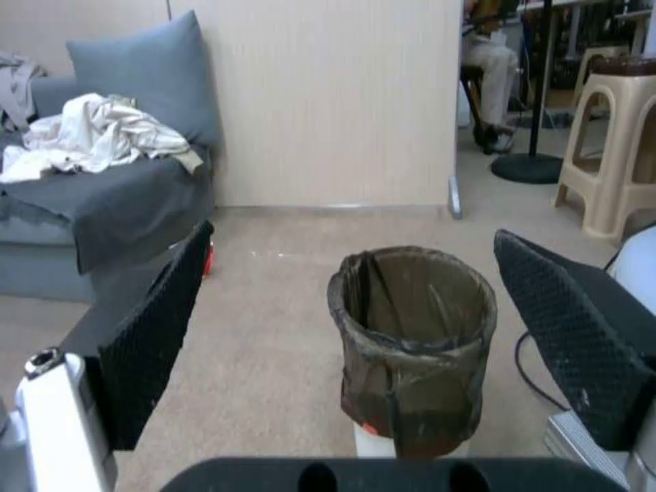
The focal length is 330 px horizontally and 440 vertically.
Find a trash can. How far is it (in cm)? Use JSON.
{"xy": [413, 311], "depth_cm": 65.7}
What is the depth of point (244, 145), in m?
1.65
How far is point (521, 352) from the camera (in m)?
0.79
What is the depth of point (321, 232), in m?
1.43
